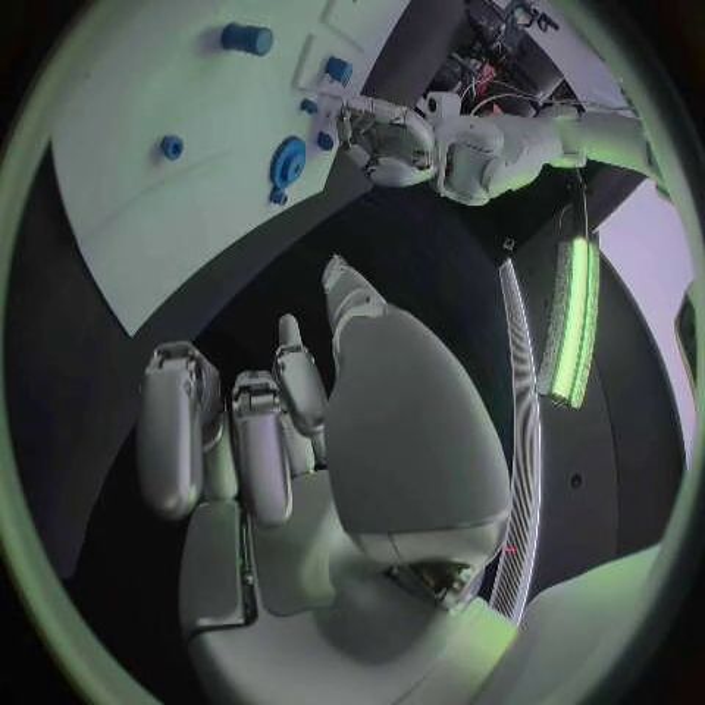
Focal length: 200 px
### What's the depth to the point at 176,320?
Roughly 20.9 cm.

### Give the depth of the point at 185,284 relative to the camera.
Roughly 19.3 cm.

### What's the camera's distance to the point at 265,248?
Roughly 33.8 cm.

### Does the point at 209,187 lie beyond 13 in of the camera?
No.

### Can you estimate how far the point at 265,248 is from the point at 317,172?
Roughly 15.4 cm.

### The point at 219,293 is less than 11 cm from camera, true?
No.

